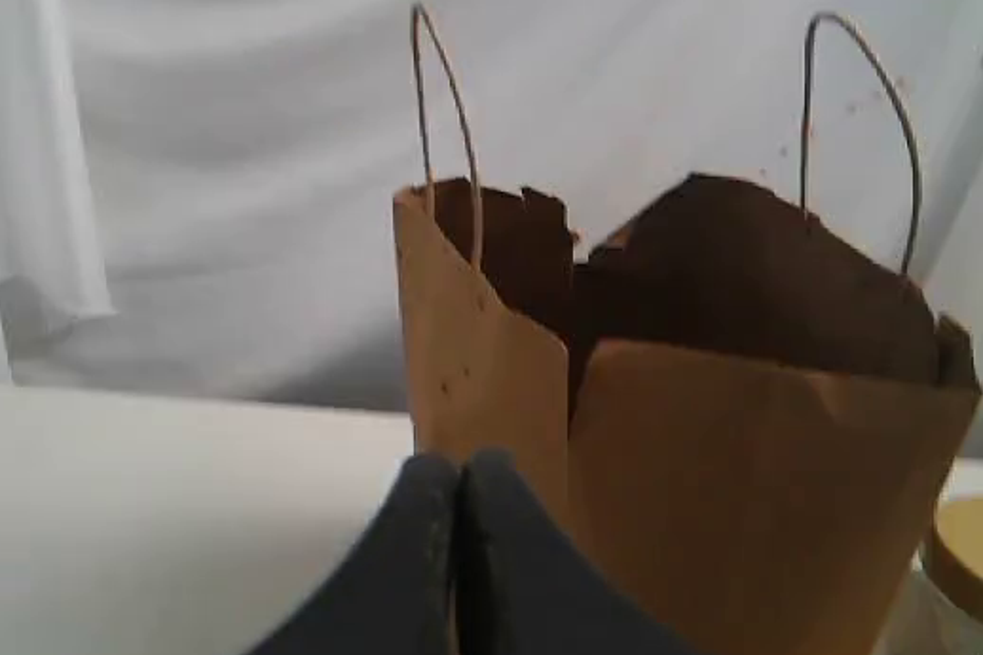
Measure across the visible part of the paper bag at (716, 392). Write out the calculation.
True size ≈ 27.1 cm
Edge pixels: (397, 247), (936, 493)
Size in the image = √((936 − 397)² + (493 − 247)²) = 592 px
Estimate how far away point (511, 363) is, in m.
0.36
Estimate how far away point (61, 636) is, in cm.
51.7
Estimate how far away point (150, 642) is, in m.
0.52
